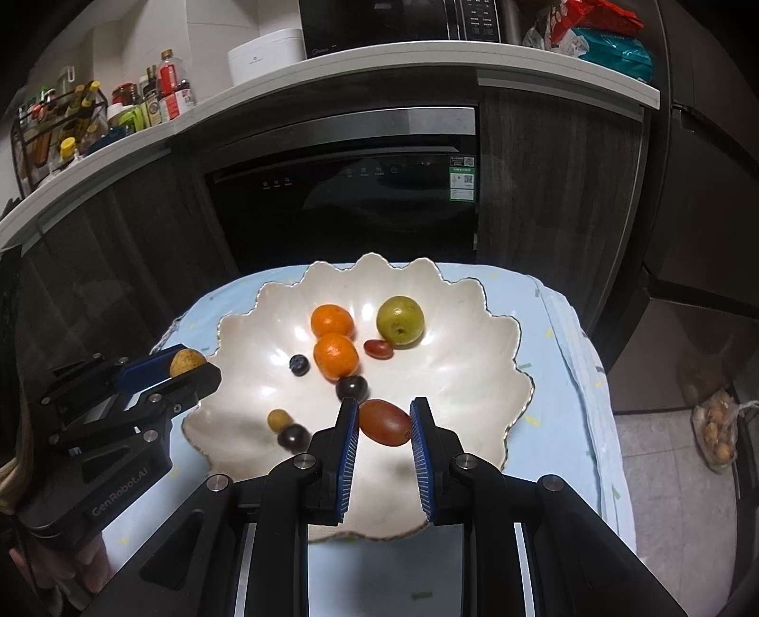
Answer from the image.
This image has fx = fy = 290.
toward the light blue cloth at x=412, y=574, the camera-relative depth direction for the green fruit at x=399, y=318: closer
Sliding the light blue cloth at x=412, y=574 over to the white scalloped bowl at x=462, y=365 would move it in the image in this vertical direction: up.
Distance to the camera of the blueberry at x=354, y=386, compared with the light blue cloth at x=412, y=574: farther.
